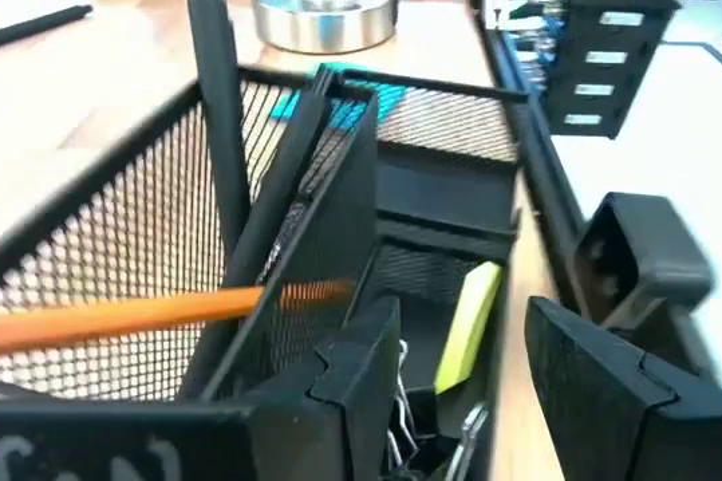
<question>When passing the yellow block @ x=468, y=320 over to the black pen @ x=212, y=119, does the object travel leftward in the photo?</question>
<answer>yes</answer>
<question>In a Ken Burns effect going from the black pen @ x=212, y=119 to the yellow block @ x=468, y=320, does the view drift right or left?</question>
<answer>right</answer>
